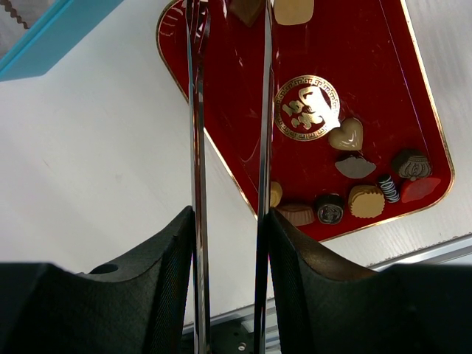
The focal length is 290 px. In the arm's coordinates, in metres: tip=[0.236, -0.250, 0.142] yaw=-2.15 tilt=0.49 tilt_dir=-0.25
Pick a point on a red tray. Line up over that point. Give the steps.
Red tray: pixel (356, 44)
Going straight down, the gripper lands at: (254, 143)
Offset right in the picture ≈ 0.075 m
Offset up in the picture ≈ 0.083 m
Picture right, in the arm's axes = (cos(yaw), sin(yaw)) = (cos(-2.15), sin(-2.15)) = (-0.547, -0.837)
Picture up, in the arm's axes = (-sin(yaw), cos(yaw)) = (0.837, -0.547)
Move = offset right × picture right + offset up × picture up = 0.075 × (-0.547, -0.837) + 0.083 × (0.837, -0.547) = (0.028, -0.108) m
Goal = tip + move = (0.236, -0.250) + (0.028, -0.108) = (0.264, -0.358) m
Length of the move = √(0.028² + (-0.108)²) = 0.112 m
Already lined up (within 0.02 m)? 0.112 ≥ 0.02, so no
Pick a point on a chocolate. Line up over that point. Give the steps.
Chocolate: pixel (328, 204)
Going straight down, the gripper lands at: (254, 143)
Offset right in the picture ≈ 0.070 m
Offset up in the picture ≈ -0.051 m
Picture right, in the arm's axes = (cos(yaw), sin(yaw)) = (cos(-2.15), sin(-2.15)) = (-0.547, -0.837)
Picture up, in the arm's axes = (-sin(yaw), cos(yaw)) = (0.837, -0.547)
Move = offset right × picture right + offset up × picture up = 0.070 × (-0.547, -0.837) + (-0.051) × (0.837, -0.547) = (-0.081, -0.031) m
Goal = tip + move = (0.236, -0.250) + (-0.081, -0.031) = (0.155, -0.281) m
Length of the move = √((-0.081)² + (-0.031)²) = 0.087 m
Already lined up (within 0.02 m)? 0.087 ≥ 0.02, so no
